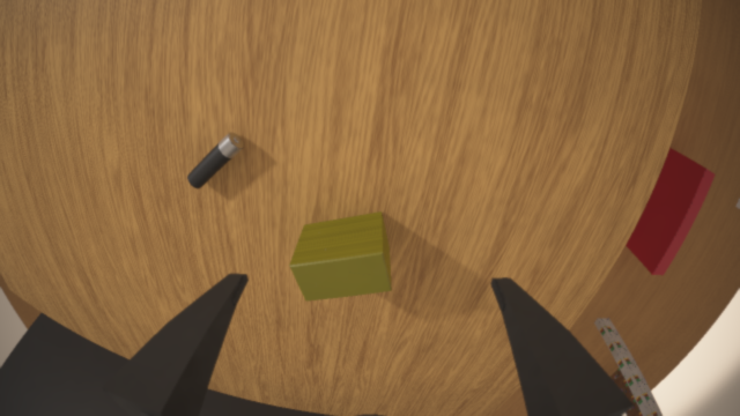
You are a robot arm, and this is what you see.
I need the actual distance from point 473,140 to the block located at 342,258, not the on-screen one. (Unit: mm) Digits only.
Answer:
113
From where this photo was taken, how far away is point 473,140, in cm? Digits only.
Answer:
19.4
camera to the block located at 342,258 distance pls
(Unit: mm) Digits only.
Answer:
181
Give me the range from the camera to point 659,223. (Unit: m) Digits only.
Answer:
1.011
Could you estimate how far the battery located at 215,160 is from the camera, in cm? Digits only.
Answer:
18.8
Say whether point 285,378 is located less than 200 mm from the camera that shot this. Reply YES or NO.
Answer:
NO
